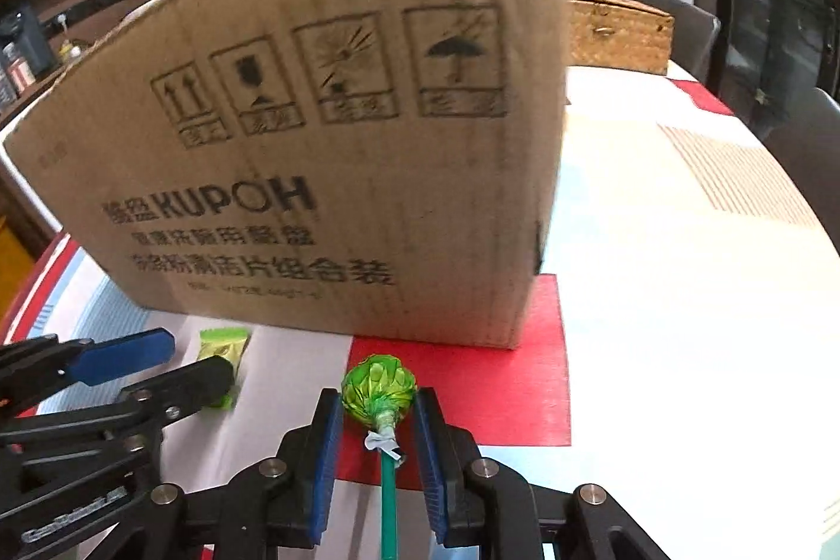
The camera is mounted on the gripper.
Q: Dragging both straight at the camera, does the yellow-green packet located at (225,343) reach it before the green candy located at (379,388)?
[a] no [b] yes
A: [a]
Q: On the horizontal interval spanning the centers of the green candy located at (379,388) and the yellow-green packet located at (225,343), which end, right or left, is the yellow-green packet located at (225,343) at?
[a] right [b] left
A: [b]
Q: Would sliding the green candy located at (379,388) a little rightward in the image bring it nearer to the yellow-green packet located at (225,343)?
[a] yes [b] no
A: [b]
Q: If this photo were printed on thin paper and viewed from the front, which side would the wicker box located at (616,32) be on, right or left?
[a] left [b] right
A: [b]
